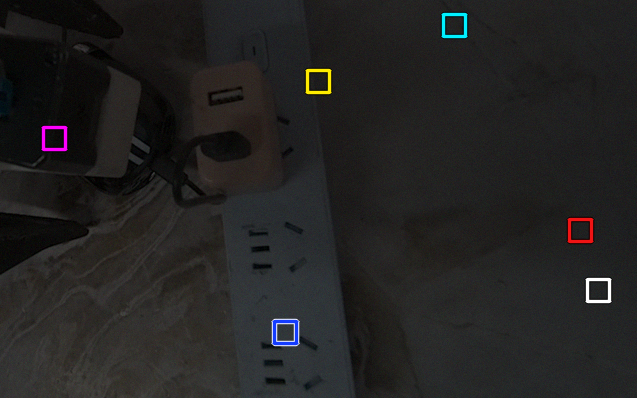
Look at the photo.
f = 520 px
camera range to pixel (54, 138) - 0.125 meters.
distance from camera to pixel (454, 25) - 0.246 meters.
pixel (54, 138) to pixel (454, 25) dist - 0.181 meters.
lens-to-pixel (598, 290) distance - 0.239 meters.
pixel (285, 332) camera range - 0.217 meters.
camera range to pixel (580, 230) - 0.240 meters.
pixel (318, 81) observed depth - 0.249 meters.
